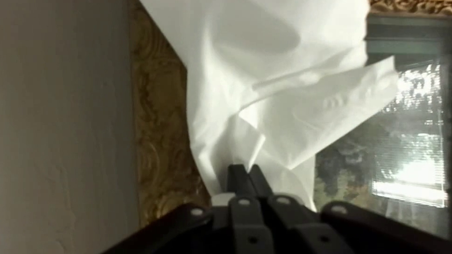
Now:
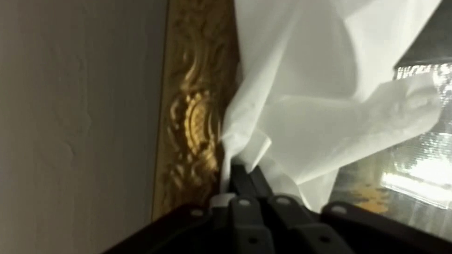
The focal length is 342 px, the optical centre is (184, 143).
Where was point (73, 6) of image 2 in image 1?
[49, 130]
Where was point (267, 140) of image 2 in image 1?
moved
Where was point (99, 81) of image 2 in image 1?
[79, 187]
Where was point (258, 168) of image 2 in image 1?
moved
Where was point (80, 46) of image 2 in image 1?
[59, 161]
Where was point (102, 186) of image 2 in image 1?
out of view
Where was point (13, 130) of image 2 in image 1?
[9, 240]
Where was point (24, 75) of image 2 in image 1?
[14, 193]
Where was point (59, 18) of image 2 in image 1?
[38, 142]
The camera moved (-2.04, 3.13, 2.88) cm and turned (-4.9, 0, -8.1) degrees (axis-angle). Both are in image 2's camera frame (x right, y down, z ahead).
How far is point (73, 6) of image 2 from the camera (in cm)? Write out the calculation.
In image 1: (49, 130)
Lens distortion: small
Without the rotation = (49, 130) rotated by (4.9, 0, 8.1) degrees = (53, 81)
Disparity in y = 81 - 6 = 75 px
Pixels from centre = 81 - 143 = -62 px
Depth = (focal length * move down - pixels from centre * move ahead) / disparity = (342 * 3.13 - (-62) * 2.88) / 75 = (1070.46 - (-178.56)) / 75 = 1249.02 / 75 = 16.7 cm
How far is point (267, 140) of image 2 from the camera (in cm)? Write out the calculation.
In image 1: it moved, so can't triangulate
Depth ≈ 16.3 cm
